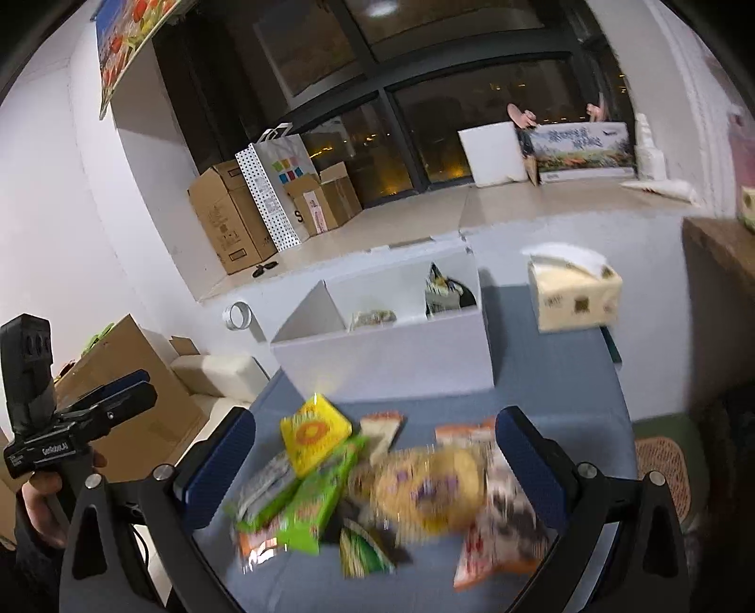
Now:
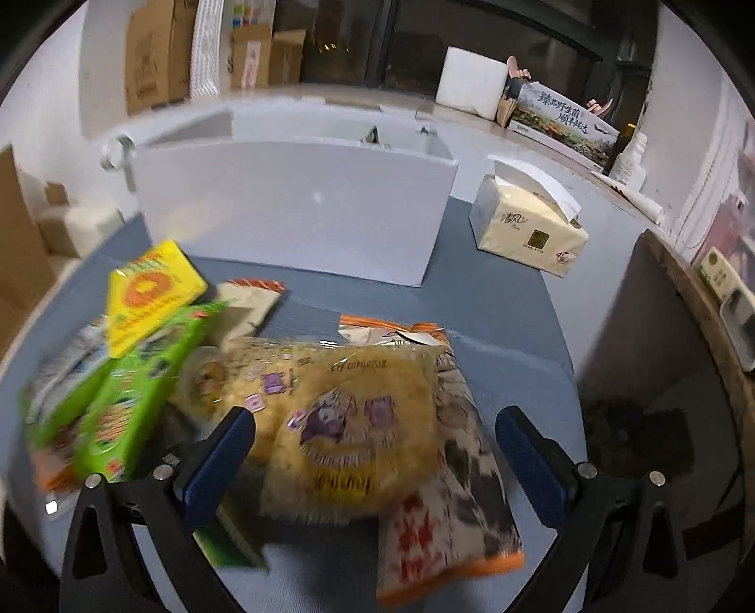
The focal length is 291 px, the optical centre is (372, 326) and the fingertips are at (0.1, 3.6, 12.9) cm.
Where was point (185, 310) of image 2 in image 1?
[343, 444]
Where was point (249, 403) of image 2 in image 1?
[389, 489]
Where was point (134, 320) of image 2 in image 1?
[308, 453]
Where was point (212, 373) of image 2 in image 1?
[366, 477]
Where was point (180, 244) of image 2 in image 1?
[325, 396]
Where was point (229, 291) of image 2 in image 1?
[367, 427]
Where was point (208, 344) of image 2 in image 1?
[361, 462]
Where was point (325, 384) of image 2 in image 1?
[427, 471]
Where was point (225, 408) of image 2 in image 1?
[375, 494]
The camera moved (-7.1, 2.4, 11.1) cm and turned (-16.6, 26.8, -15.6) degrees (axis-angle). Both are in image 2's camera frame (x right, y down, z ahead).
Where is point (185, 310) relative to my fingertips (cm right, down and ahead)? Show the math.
Same point in image 1: (343, 444)
Lens distortion: too large to triangulate
Depth by eye ≈ 15.5 cm
Right of the camera ≈ -11.7 cm
Down from the camera ≈ -1.0 cm
Offset = (right, down, depth) − fingertips = (-11.7, -1.0, 15.5) − (0.1, 3.6, 12.9) = (-11.8, -4.6, 2.6) cm
Between the fingers? no
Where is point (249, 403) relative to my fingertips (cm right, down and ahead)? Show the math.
Same point in image 1: (389, 489)
Lens distortion: too large to triangulate
Depth by eye ≈ 14.7 cm
Right of the camera ≈ -6.8 cm
Down from the camera ≈ 4.3 cm
Offset = (right, down, depth) − fingertips = (-6.8, 4.3, 14.7) − (0.1, 3.6, 12.9) = (-6.9, 0.7, 1.8) cm
Between the fingers? no
